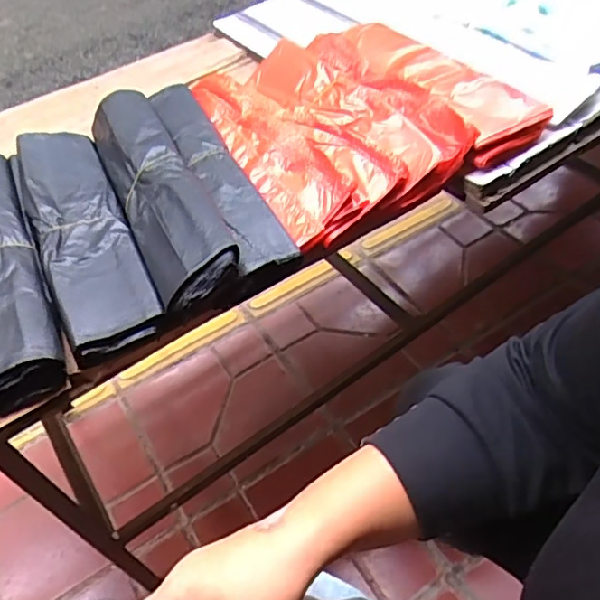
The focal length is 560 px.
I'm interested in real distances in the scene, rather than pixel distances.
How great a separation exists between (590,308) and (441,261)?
1.023 meters

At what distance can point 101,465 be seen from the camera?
1.102 m

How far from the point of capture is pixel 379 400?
106.9 cm

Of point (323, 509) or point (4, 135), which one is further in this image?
point (4, 135)

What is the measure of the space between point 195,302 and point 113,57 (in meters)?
2.144

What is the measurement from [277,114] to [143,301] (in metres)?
0.311

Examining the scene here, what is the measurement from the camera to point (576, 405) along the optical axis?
1.196ft

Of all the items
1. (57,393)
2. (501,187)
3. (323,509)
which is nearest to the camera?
(323,509)

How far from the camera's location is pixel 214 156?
609mm

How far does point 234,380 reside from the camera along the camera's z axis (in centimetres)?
113.5

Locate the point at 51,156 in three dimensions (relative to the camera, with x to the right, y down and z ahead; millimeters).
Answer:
(-288, -167, 650)

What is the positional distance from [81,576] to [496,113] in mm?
919

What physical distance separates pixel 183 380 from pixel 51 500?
551 mm

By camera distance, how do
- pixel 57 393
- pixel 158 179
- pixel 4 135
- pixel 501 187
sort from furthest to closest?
pixel 4 135, pixel 501 187, pixel 158 179, pixel 57 393

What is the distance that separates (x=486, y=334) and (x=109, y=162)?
86.6 centimetres

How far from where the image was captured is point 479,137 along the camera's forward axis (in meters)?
0.609

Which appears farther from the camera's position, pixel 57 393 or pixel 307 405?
pixel 307 405

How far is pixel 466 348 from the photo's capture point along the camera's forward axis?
1183 millimetres

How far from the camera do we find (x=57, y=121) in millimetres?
792

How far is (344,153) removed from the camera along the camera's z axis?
62.2 cm

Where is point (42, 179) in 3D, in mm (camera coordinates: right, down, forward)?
(-285, -133, 618)

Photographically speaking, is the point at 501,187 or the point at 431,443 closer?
the point at 431,443

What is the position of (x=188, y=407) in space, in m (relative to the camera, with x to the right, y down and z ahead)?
(-0.223, 0.215, 1.115)
